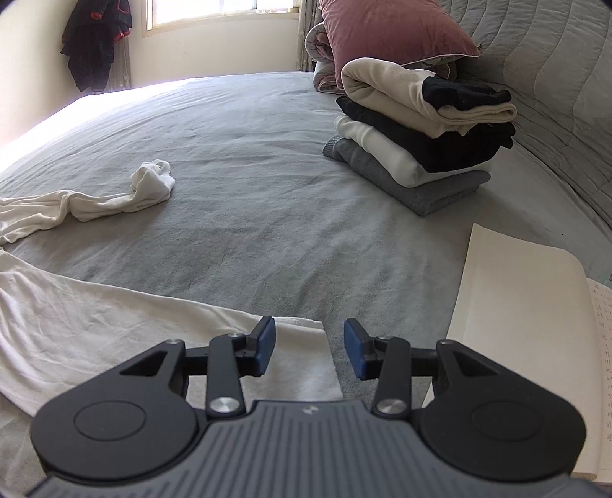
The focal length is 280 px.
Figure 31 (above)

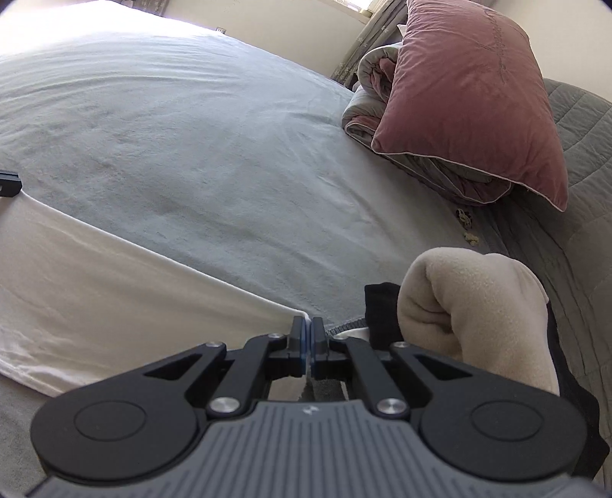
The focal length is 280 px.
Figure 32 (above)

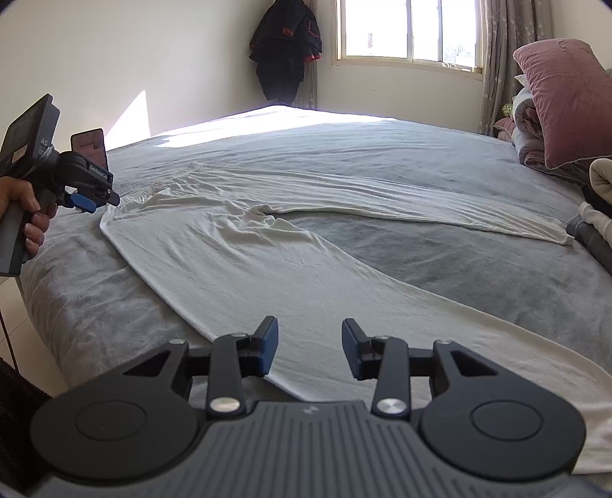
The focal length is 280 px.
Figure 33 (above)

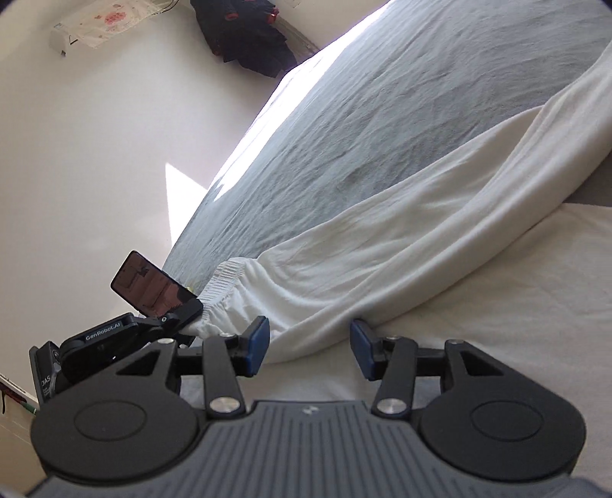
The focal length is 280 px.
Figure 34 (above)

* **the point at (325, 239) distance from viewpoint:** 22.3 centimetres.
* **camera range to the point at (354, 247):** 19.9 centimetres.
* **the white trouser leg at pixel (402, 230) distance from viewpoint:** 17.4 centimetres.
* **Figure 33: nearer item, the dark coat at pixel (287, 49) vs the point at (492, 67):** The point at (492, 67).
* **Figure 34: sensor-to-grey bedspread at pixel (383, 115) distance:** 31.7 centimetres.
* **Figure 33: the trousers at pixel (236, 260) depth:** 27.0 centimetres.
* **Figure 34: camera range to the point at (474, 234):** 11.9 centimetres.
